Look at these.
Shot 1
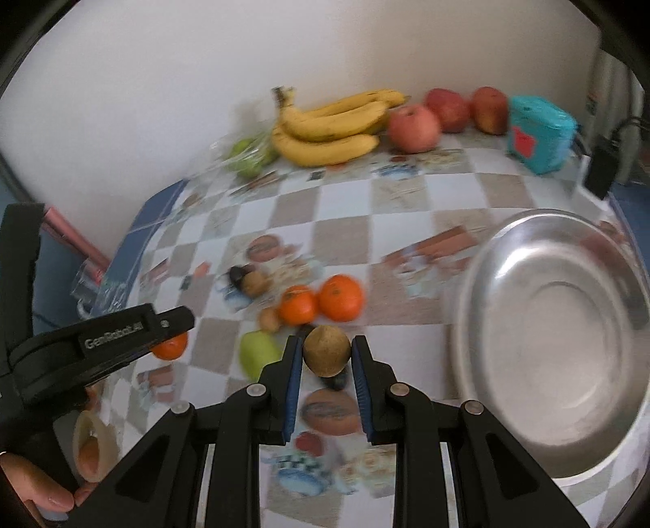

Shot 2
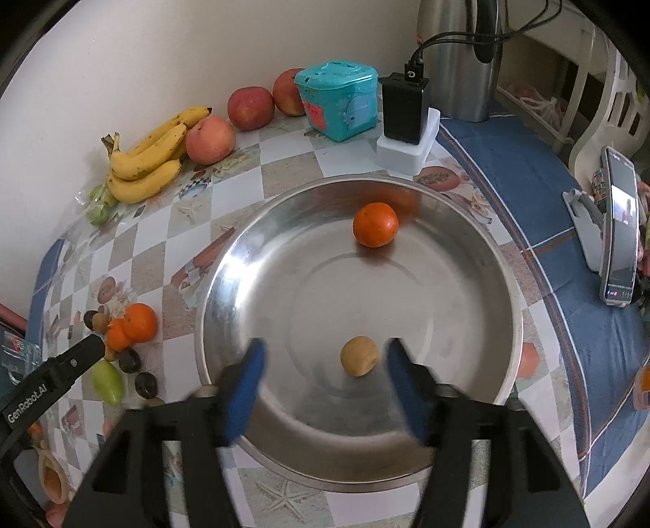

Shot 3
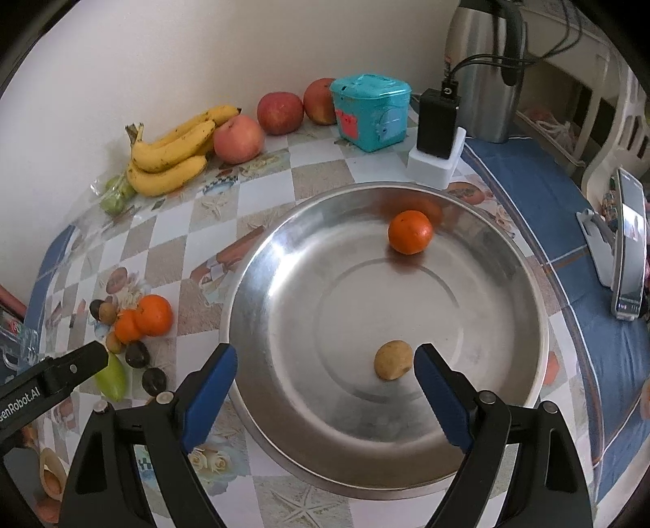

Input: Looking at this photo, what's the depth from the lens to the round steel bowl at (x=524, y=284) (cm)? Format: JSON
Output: {"result_cm": 14.2}
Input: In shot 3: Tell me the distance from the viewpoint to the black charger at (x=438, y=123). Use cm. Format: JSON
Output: {"result_cm": 18.2}
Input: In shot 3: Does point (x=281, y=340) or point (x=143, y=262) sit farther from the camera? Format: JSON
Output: {"result": "point (x=143, y=262)"}
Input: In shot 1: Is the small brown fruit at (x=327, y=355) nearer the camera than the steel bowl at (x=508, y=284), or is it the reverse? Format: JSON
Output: {"result": "small brown fruit"}
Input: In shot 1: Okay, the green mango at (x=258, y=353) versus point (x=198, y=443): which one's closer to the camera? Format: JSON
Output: {"result": "point (x=198, y=443)"}
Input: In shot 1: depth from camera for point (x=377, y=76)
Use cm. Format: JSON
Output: {"result_cm": 30.8}
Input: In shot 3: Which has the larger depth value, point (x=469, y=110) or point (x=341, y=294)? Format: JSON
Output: {"result": "point (x=469, y=110)"}
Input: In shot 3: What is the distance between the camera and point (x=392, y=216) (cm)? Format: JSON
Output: {"result_cm": 21.0}
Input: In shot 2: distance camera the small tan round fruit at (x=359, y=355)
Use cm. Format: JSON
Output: {"result_cm": 15.3}
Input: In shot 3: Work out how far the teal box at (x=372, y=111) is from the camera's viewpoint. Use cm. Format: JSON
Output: {"result_cm": 22.6}
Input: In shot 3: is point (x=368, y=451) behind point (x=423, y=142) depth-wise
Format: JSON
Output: {"result": false}
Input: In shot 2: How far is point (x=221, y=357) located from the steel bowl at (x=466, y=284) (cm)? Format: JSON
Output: {"result_cm": 19.4}
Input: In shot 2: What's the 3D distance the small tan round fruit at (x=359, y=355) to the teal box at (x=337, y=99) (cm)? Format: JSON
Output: {"result_cm": 24.8}
